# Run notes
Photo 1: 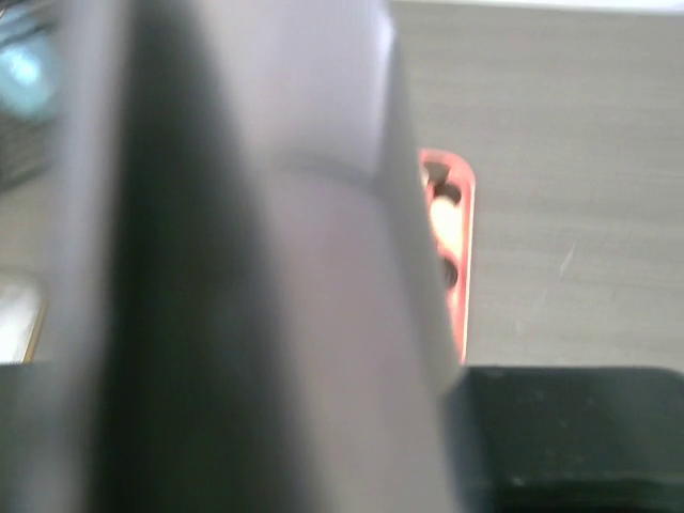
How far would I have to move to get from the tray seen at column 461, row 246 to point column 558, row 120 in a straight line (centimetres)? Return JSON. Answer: {"value_cm": 18.6}
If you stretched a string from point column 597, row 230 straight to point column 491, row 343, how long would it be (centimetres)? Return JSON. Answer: {"value_cm": 15.6}
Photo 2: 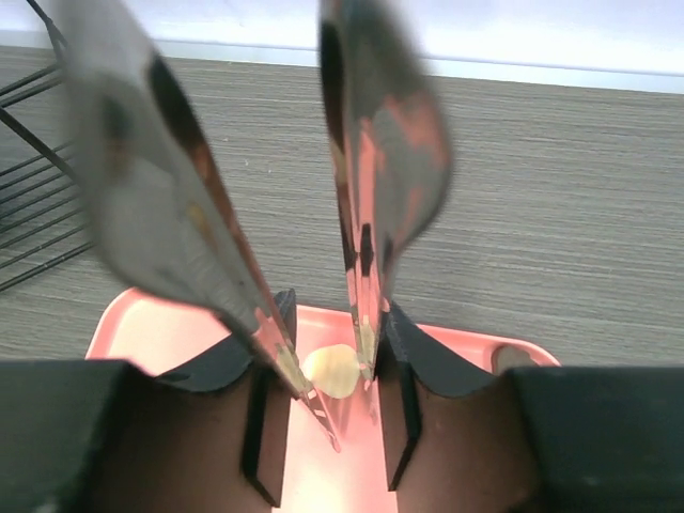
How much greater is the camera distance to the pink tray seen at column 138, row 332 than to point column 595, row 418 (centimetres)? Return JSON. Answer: {"value_cm": 25.3}
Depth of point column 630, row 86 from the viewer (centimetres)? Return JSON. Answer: {"value_cm": 34.4}
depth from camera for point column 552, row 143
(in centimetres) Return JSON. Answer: {"value_cm": 32.4}
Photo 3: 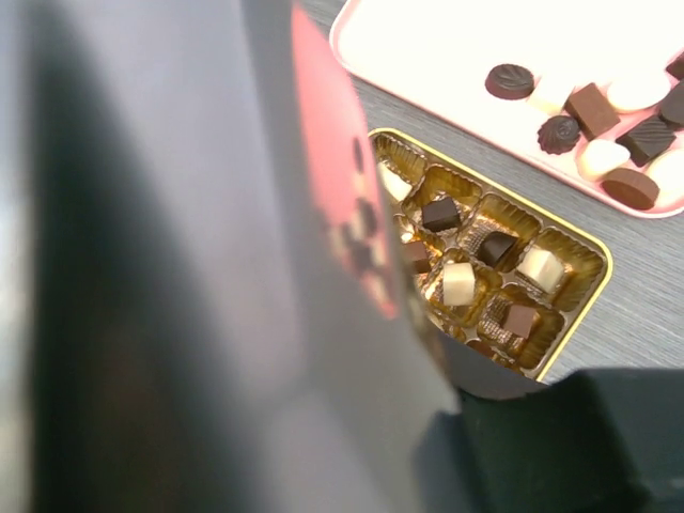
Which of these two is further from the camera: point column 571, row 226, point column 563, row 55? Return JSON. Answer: {"value": "point column 563, row 55"}
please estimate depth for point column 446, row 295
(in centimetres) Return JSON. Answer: {"value_cm": 29.1}
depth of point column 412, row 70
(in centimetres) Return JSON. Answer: {"value_cm": 34.4}
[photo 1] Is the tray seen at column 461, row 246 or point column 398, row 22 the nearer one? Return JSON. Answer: {"value": "tray seen at column 461, row 246"}
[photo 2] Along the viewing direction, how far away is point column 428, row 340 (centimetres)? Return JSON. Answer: {"value_cm": 9.9}
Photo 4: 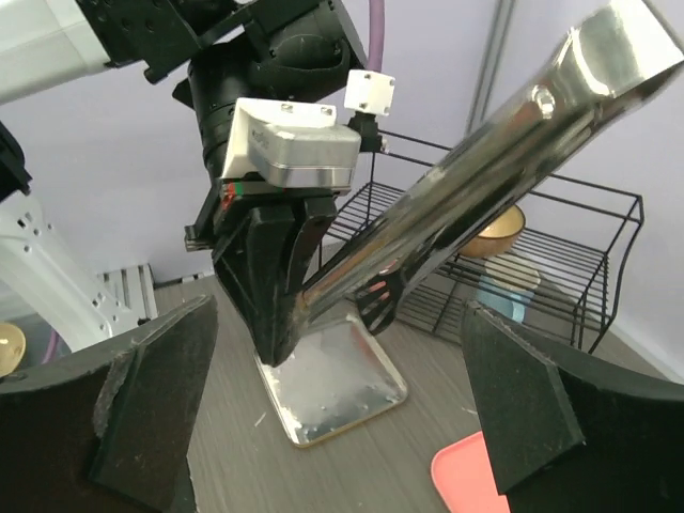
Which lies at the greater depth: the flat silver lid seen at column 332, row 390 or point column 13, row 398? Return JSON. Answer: {"value": "flat silver lid seen at column 332, row 390"}
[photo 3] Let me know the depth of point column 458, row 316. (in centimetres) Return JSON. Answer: {"value_cm": 29.2}
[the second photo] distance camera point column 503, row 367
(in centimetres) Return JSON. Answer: {"value_cm": 24.8}
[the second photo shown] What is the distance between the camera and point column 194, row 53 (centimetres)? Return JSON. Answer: {"value_cm": 38.7}
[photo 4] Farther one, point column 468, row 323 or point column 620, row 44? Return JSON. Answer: {"value": "point column 468, row 323"}
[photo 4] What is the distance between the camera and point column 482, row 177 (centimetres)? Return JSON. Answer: {"value_cm": 14.5}
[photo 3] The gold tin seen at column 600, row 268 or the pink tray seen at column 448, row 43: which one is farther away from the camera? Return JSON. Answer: {"value": "pink tray"}
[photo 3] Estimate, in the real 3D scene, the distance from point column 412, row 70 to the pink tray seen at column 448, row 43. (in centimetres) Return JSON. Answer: {"value_cm": 3.6}
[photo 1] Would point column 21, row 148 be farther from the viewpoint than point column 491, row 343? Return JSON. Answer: {"value": true}
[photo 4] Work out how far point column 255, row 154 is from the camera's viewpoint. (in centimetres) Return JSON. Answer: {"value_cm": 19.3}
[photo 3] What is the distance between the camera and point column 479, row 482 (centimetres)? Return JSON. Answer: {"value_cm": 6.0}
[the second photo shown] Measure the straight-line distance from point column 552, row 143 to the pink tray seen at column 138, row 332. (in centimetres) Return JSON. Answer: {"value_cm": 33.7}
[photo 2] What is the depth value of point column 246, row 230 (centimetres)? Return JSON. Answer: {"value_cm": 31.2}
